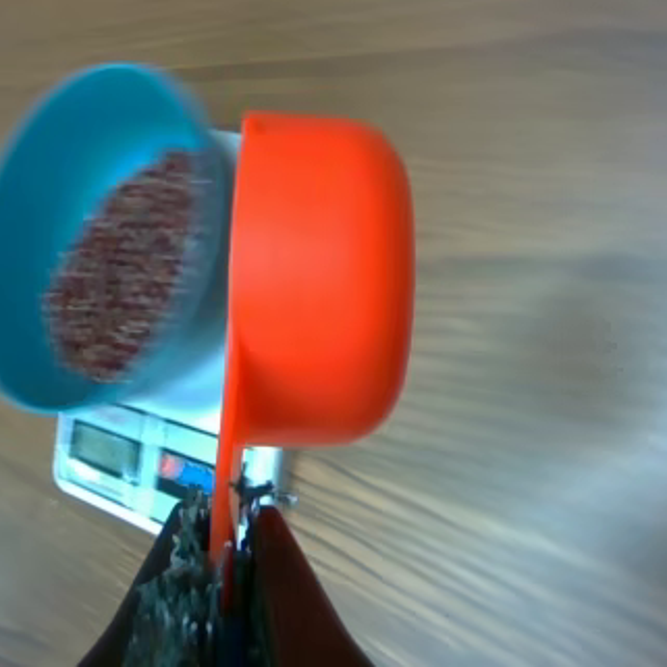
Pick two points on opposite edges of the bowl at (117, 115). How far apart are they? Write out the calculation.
Actual span ≈ 16.5 cm
Opposite edges: (91, 406), (104, 65)
Span in the image = √((104 - 91)² + (406 - 65)²) = 341 px
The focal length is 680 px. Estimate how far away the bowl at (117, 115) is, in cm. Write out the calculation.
Distance = focal length · actual span / span in the image = 680 · 16.5 / 341 = 32.9 cm
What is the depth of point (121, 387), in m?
0.274
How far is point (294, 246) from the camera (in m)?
0.102
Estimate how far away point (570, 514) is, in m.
0.263
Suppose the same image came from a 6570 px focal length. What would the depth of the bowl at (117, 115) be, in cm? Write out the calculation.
Distance = focal length · actual span / span in the image = 6570 · 16.5 / 341 = 317.9 cm
